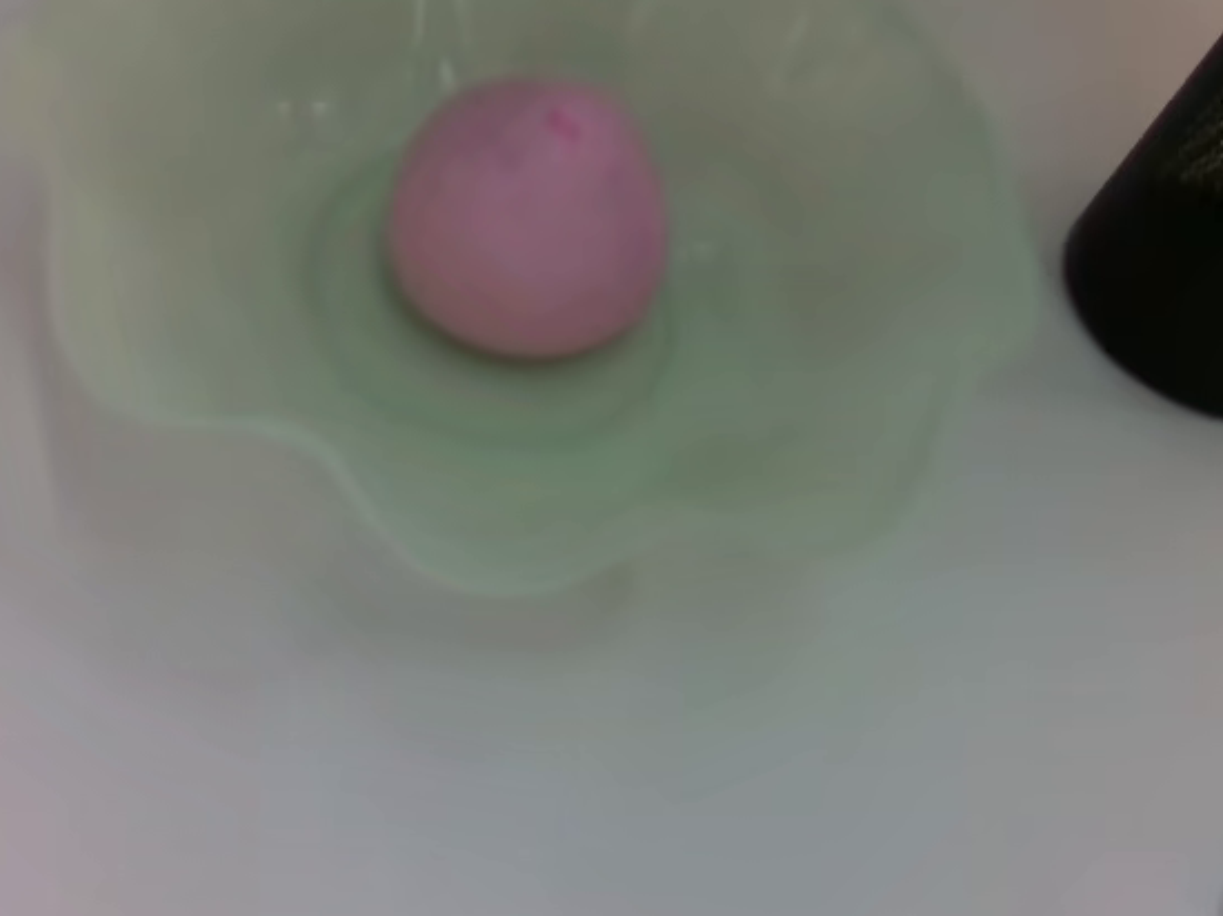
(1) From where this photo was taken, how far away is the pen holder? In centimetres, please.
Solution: Roughly 33.6 centimeters
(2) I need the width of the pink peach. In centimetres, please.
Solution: Roughly 6.4 centimeters
